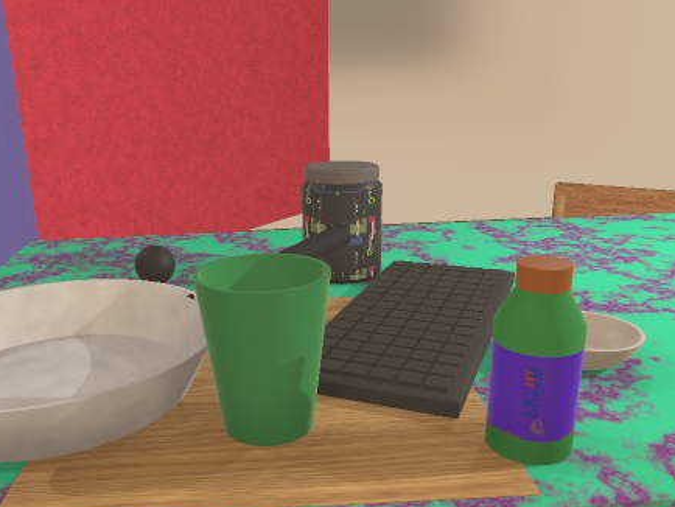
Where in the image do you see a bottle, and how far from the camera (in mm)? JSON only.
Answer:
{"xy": [535, 364], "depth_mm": 359}

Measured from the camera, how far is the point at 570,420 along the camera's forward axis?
37.3cm

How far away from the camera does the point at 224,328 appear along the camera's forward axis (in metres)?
0.367

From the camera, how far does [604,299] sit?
2.127ft

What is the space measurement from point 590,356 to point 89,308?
0.403 meters

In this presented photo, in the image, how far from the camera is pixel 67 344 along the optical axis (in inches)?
21.02

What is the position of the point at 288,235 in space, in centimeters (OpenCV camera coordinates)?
(-6.8, -2.2, 91.0)

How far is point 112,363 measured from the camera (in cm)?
49.8

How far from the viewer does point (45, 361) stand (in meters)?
0.501

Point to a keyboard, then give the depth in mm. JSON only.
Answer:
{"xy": [414, 336], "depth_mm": 514}

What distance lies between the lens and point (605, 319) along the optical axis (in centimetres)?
53.4

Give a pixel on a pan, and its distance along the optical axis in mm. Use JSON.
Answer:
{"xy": [42, 364], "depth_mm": 496}

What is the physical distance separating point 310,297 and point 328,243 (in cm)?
24.6

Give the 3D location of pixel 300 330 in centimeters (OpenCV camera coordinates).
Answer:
(-2.1, 4.4, 37.2)

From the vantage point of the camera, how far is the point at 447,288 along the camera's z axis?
0.628m

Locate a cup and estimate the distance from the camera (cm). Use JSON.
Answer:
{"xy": [265, 341], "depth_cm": 36.5}
